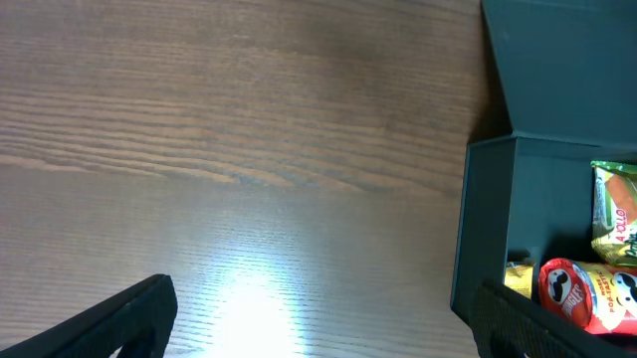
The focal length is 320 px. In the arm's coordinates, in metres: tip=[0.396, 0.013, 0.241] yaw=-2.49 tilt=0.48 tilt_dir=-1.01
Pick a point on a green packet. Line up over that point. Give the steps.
Green packet: pixel (613, 244)
Where the gripper would land: (307, 217)
Offset right in the picture ≈ 0.311 m
Offset up in the picture ≈ -0.024 m
Picture right, in the arm's axes = (cos(yaw), sin(yaw)) = (cos(-2.49), sin(-2.49)) = (-0.795, -0.606)
Picture up, in the arm's axes = (-sin(yaw), cos(yaw)) = (0.606, -0.795)
Move = offset right · picture right + offset up · picture up = 0.311 · (-0.795, -0.606) + (-0.024) · (0.606, -0.795) = (-0.262, -0.169) m
Target = tip + move = (0.396, 0.013) + (-0.262, -0.169) = (0.134, -0.156) m
Length of the move = √((-0.262)² + (-0.169)²) = 0.312 m
Lined up before the move (within 0.02 m)? 0.312 ≥ 0.02, so no
